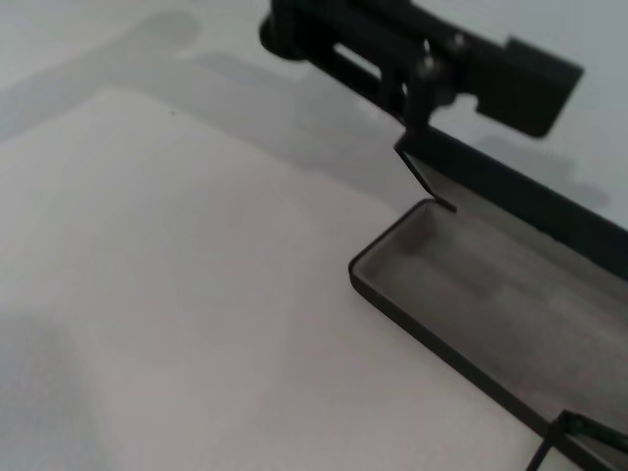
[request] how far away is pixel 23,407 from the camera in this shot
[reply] 0.256 meters
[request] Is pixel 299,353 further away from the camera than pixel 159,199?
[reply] no
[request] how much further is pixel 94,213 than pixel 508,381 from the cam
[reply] 0.078 meters
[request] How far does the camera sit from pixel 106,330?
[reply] 0.276 meters
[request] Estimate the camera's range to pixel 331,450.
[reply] 0.234 meters
